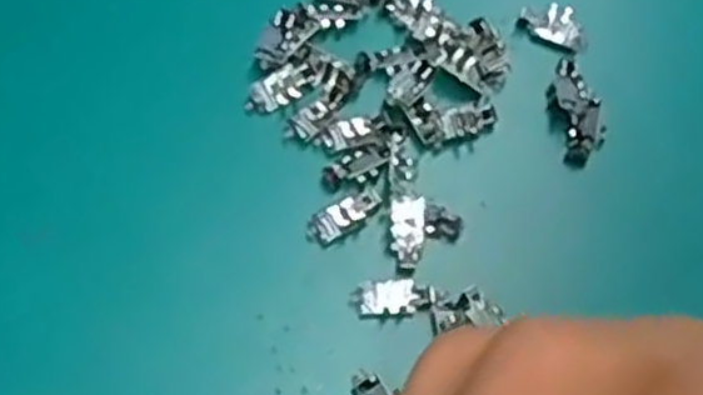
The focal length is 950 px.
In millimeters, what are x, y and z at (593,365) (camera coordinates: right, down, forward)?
(26, 18, 100)

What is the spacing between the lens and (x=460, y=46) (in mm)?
338

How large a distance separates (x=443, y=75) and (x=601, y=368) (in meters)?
0.24

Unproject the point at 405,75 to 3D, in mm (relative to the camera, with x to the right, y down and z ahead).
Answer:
(19, -43, 333)

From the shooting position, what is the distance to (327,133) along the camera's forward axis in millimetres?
323

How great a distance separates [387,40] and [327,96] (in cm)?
3.3

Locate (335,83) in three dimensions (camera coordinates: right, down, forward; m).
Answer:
(-0.005, -0.040, 0.329)

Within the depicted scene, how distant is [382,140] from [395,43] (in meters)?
0.04

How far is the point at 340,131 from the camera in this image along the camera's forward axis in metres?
0.32

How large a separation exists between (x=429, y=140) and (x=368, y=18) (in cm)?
5.4

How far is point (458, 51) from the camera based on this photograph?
33.8 centimetres

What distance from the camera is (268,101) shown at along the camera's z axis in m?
0.33

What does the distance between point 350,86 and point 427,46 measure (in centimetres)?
3.1

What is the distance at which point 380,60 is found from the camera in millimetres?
336

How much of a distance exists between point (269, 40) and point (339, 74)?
0.03m

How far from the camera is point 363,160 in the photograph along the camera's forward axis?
32.0 centimetres

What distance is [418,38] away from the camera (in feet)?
1.11

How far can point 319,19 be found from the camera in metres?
0.34
